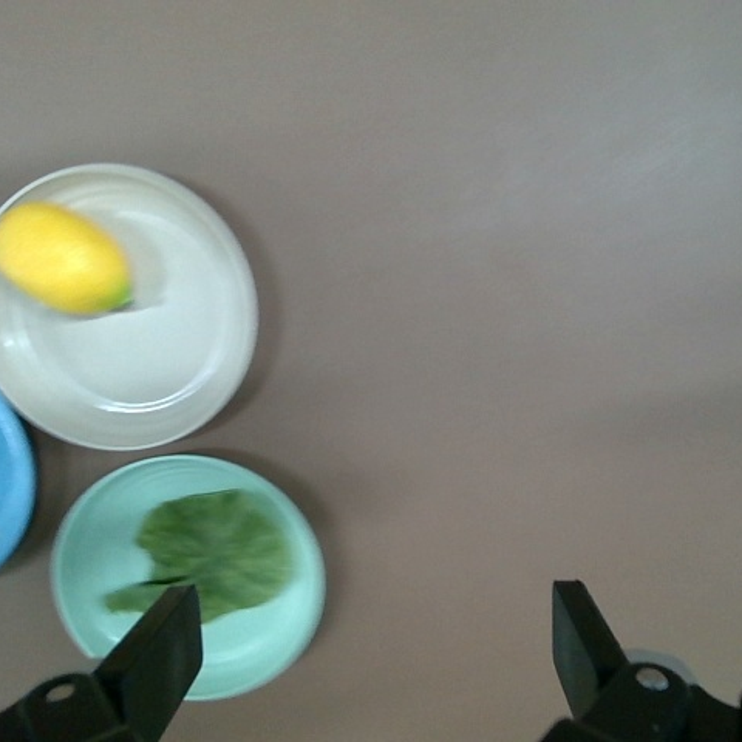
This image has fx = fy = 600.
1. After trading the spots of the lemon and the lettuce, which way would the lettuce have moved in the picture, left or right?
Left.
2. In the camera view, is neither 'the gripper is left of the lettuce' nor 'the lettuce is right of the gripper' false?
No.
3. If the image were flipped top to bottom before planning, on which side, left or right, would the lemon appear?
Left.
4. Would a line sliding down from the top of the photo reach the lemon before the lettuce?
Yes.
